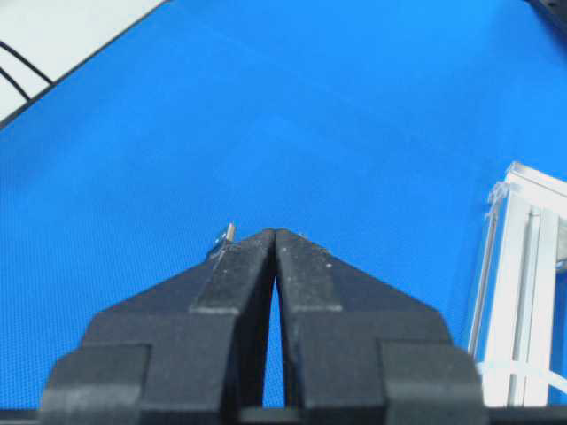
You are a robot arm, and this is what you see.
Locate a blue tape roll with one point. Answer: blue tape roll not found
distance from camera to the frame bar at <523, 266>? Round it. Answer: roughly 28 cm
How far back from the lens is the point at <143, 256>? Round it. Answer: roughly 27 cm
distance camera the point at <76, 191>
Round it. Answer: roughly 28 cm
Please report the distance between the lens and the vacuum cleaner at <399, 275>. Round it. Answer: vacuum cleaner not found
